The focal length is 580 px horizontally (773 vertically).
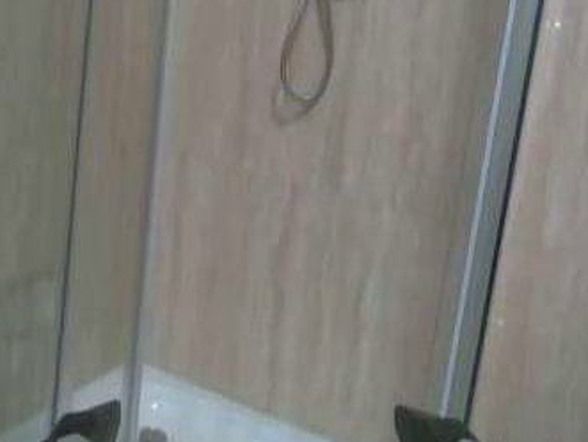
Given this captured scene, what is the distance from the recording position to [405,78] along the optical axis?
132.2 centimetres

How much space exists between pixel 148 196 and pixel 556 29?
966 millimetres

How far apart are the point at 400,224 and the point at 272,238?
0.30 metres

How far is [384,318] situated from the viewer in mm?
1345

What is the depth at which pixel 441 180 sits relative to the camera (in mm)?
1308

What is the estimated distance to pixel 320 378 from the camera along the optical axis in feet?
4.55

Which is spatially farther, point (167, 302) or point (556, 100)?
point (167, 302)

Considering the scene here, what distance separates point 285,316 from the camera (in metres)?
1.40

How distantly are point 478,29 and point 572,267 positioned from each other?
0.42 meters

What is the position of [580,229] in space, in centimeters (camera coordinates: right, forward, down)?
(57.9, 125.6, 1.3)

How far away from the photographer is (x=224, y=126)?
4.674ft

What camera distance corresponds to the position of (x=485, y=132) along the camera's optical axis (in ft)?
2.96

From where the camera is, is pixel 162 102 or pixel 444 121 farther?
pixel 162 102

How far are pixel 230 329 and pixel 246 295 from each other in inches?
3.08

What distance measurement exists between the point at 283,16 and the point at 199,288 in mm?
541

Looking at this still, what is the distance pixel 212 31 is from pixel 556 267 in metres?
0.87

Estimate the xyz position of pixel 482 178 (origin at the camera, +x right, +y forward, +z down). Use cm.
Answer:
(27.5, 89.4, -4.8)

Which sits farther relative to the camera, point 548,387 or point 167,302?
point 167,302

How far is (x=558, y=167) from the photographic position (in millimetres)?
1261

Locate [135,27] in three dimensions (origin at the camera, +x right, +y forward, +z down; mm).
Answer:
(-380, 1355, -349)

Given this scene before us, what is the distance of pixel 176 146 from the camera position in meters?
1.46
